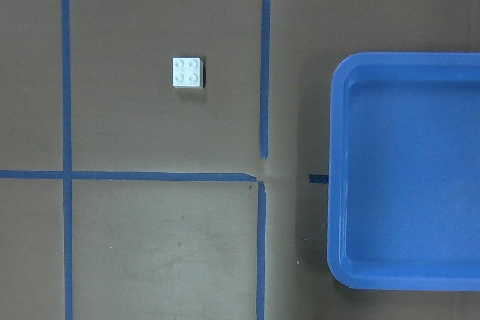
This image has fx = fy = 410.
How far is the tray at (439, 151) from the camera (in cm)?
45.9
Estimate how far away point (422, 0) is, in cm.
48.1
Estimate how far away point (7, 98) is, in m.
0.507
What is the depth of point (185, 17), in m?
0.493
